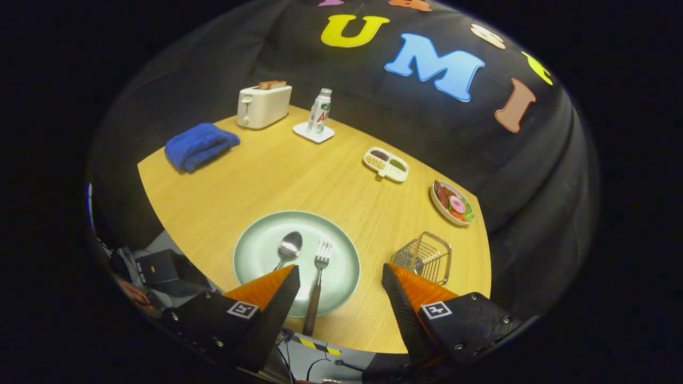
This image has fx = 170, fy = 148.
sensor-to-plate at pixel x=251, y=256 distance: 8.9 inches.
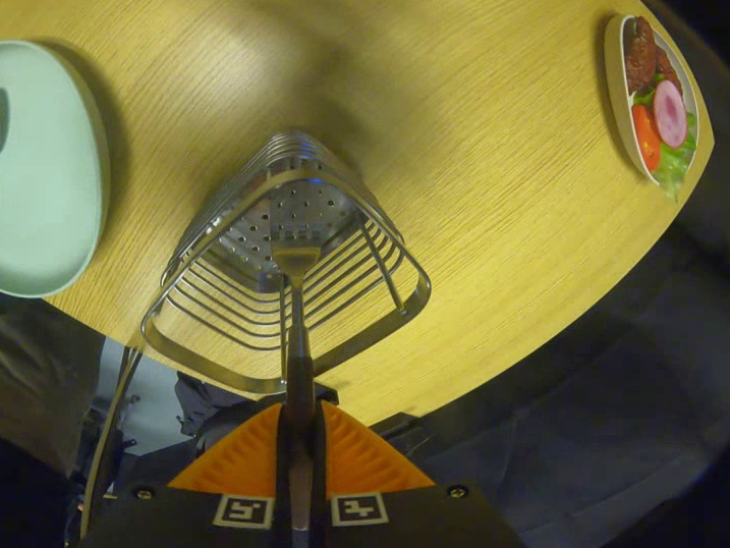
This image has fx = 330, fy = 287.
sensor-to-pale green plate at pixel x=44, y=183 distance: 5.2 inches.
